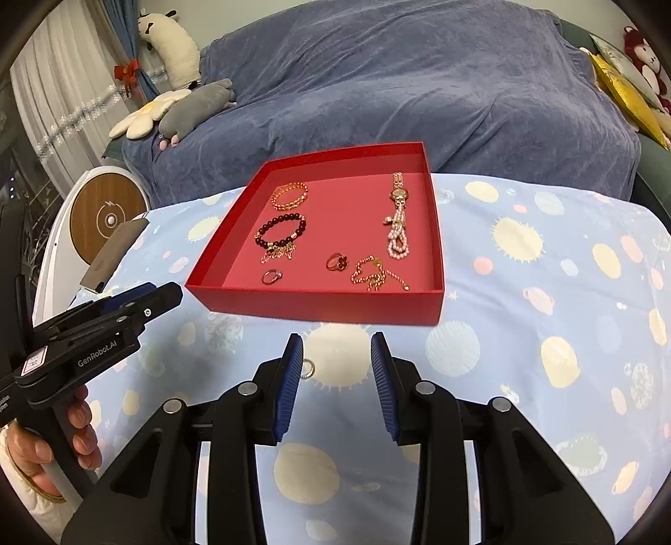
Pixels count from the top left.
1. Is it the surface at (334, 128) or the surface at (220, 335) that's closer to the camera? Tell me briefly.
Should be the surface at (220, 335).
2. What distance is the surface at (214, 358) from the camera at? Tell me briefly.
Looks like 8.9 in.
3. Need depth of the surface at (542, 221) from the camera. Answer in a sentence.
It's about 9.4 in away.
4. Estimate the camera's range to the surface at (348, 56). Tell me briefly.
Approximately 31.2 in.
5. Please compute the straight-line distance between the surface at (235, 364) and the surface at (334, 128). Tell me briefly.
Just about 27.9 in.
